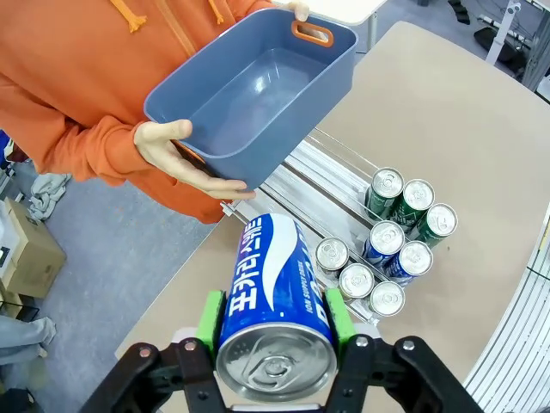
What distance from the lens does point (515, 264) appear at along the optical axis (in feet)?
1.641

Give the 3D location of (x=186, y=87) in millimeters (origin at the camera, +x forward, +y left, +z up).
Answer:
(430, 137, 183)

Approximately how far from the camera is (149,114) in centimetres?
37.9

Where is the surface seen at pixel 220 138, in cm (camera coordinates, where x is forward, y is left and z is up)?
(46.5, 8.7, 10.8)

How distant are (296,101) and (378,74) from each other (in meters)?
0.477

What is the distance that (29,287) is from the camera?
1.476 m

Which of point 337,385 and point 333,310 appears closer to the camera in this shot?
point 337,385

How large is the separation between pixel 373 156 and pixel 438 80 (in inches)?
12.02

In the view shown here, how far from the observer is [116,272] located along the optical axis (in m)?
1.621

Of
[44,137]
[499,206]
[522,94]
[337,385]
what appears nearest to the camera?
[337,385]

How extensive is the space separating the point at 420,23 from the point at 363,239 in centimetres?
222.9

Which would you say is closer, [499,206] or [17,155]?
[499,206]

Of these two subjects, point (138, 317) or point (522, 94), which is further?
point (138, 317)

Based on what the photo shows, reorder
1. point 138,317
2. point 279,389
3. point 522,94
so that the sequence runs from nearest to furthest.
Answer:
point 279,389
point 522,94
point 138,317

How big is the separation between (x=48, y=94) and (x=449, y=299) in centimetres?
77.2

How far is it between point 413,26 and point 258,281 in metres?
0.951

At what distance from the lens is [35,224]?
168.7 cm

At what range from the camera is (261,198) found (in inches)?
25.06

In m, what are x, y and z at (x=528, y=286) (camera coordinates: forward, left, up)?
(0.587, -0.651, -0.202)

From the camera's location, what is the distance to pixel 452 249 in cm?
53.9

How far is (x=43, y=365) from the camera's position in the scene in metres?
1.472

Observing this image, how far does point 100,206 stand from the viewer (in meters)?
1.800

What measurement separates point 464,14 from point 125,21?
8.865ft
